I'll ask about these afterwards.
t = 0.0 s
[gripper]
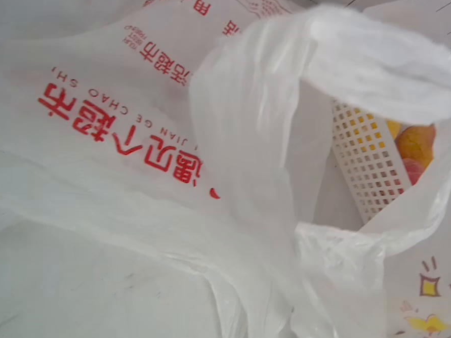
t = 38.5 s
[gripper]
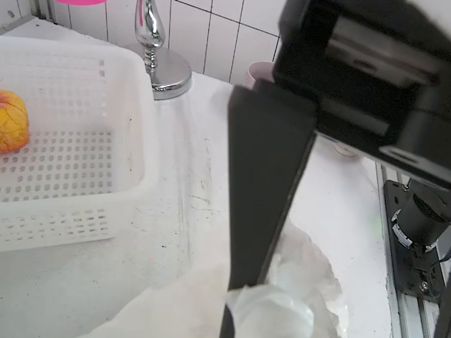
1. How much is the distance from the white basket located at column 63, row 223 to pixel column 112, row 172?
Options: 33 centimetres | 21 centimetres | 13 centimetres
13 centimetres
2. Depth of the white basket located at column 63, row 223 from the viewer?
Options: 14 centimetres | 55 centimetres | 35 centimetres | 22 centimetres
35 centimetres
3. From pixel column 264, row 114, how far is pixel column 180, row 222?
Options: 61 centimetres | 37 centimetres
37 centimetres
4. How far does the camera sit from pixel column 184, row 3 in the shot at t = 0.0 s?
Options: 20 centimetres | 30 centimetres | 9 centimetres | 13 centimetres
30 centimetres
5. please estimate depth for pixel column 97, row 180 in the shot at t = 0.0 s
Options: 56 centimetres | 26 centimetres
26 centimetres
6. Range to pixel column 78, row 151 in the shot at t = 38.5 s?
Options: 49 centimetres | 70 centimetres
49 centimetres
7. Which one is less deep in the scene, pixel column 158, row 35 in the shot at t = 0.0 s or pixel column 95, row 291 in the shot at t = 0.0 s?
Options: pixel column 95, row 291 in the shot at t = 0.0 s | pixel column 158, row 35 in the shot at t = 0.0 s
pixel column 95, row 291 in the shot at t = 0.0 s
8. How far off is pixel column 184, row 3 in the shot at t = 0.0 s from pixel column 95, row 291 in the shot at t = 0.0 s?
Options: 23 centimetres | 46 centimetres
23 centimetres
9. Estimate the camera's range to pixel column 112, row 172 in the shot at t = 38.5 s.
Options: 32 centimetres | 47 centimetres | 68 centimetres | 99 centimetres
47 centimetres
